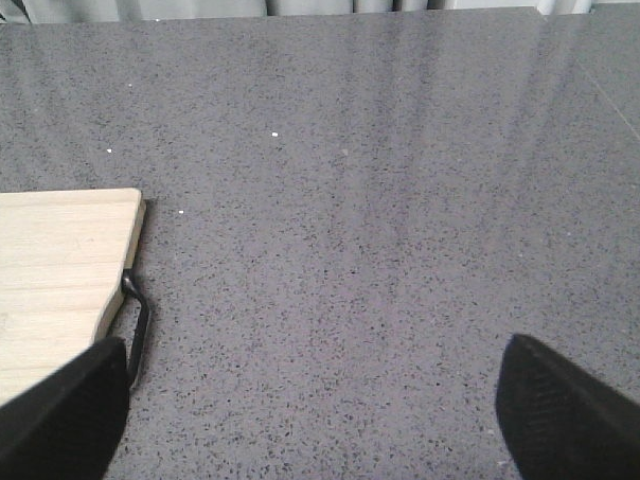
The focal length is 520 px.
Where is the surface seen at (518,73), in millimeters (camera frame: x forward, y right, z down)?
(570, 218, -183)

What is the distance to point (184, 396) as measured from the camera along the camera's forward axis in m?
0.322

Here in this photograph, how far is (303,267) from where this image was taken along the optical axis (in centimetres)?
38.9

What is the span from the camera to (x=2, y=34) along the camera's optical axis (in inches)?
24.82

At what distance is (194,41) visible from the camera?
61.8 cm

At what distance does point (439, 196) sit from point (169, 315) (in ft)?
0.779

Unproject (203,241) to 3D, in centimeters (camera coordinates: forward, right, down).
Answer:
(40.7, -9.1, 0.1)

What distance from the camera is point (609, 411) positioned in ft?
0.274

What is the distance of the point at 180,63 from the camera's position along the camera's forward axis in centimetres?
58.7

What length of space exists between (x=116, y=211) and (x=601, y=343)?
0.360m

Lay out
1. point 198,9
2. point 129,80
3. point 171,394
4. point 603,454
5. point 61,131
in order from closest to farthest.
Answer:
point 603,454, point 171,394, point 61,131, point 129,80, point 198,9

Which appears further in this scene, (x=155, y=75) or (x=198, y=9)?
(x=198, y=9)

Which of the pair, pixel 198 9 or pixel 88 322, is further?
pixel 198 9

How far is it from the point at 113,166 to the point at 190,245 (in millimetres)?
125

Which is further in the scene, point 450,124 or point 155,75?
point 155,75

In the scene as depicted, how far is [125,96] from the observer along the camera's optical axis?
0.541 m

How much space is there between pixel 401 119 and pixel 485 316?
23.4 cm

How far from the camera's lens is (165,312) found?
363 millimetres

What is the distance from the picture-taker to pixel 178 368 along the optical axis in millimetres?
334

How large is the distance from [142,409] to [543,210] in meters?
0.336

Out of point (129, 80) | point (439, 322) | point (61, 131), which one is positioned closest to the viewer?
point (439, 322)

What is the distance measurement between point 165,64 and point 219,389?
40.5 centimetres

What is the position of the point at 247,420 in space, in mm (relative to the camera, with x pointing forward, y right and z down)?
(312, -43, 107)
